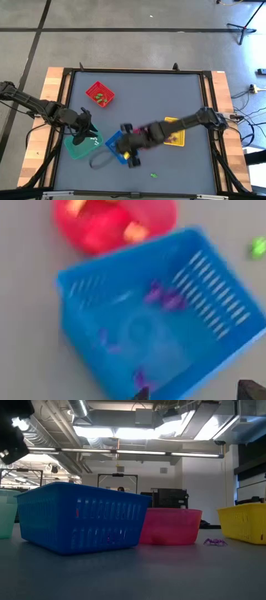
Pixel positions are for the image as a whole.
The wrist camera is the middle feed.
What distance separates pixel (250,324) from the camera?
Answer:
Approximately 30.2 cm.
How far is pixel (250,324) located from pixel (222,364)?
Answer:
Best guess: 7.6 cm.
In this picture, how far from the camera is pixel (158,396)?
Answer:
Roughly 24.9 cm from the viewpoint.
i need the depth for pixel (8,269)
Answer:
28.6 cm or so.
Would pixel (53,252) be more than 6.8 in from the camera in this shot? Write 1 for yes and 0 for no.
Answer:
1
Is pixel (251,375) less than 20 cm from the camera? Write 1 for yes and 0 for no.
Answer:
0
